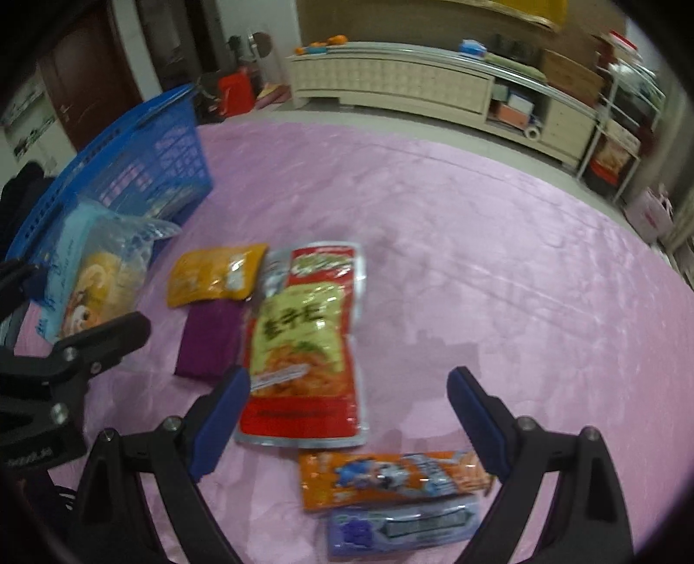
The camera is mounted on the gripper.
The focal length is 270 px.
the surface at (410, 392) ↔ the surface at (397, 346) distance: 29 mm.
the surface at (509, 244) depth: 189 mm.
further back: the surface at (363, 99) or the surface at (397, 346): The surface at (363, 99).
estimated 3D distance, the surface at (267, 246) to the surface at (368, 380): 124 mm.
